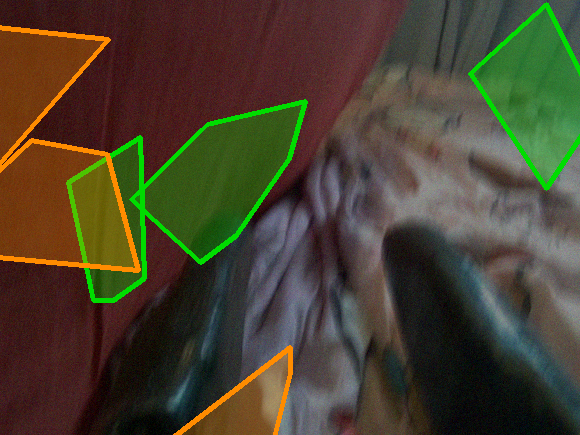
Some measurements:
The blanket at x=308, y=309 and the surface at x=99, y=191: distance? 28.9 centimeters
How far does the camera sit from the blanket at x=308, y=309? 38.8 centimeters
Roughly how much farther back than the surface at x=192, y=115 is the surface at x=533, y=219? 48.0 centimeters
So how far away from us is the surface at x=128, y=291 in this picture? 21.9 centimeters
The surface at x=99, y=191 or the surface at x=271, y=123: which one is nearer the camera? the surface at x=99, y=191
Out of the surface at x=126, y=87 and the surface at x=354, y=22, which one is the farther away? the surface at x=354, y=22
